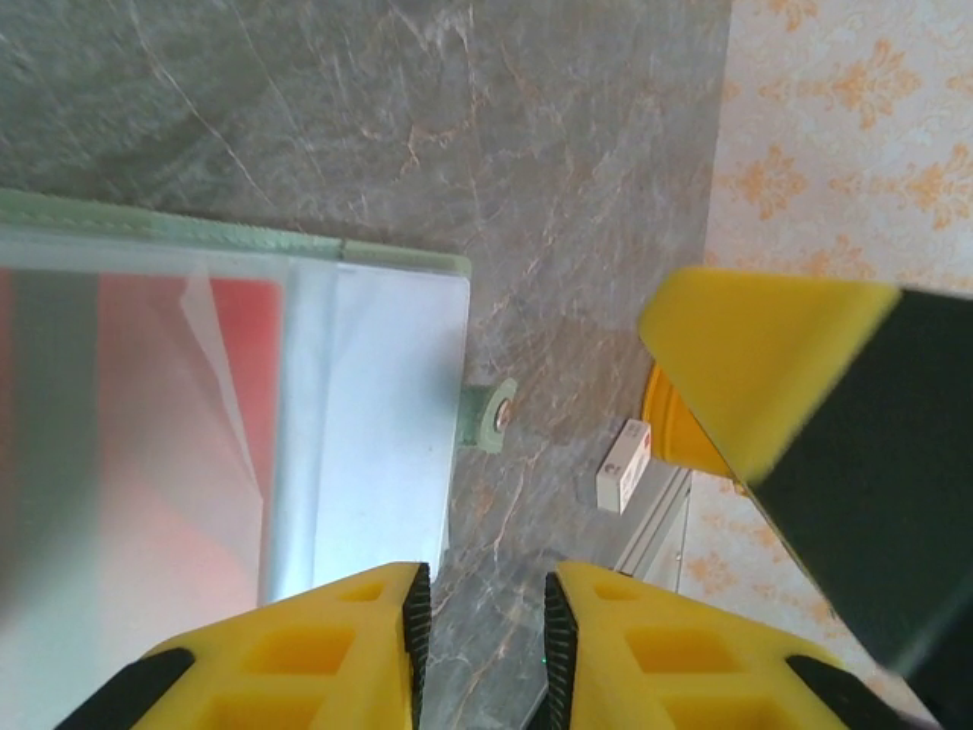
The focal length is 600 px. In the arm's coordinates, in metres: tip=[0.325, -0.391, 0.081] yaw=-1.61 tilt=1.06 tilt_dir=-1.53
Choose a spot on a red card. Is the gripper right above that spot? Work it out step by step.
Red card: at (228, 342)
Where the gripper would land: (211, 476)
Gap right in the image ~ 0.009 m
Gap up in the image ~ 0.026 m
Image right, in the arm's axes = (cos(yaw), sin(yaw)) = (cos(-1.61), sin(-1.61)) = (-0.039, -0.999)
Image up, in the arm's axes = (-sin(yaw), cos(yaw)) = (0.999, -0.039)
Move = gap right * image right + gap up * image up = 0.009 * (-0.039, -0.999) + 0.026 * (0.999, -0.039) = (0.026, -0.010) m
Goal = tip + move = (0.325, -0.391) + (0.026, -0.010) = (0.351, -0.401) m
Distance to move = sqrt(0.026**2 + (-0.010)**2) = 0.028 m
Lined up (within 0.02 m)? 0.028 >= 0.02, so no
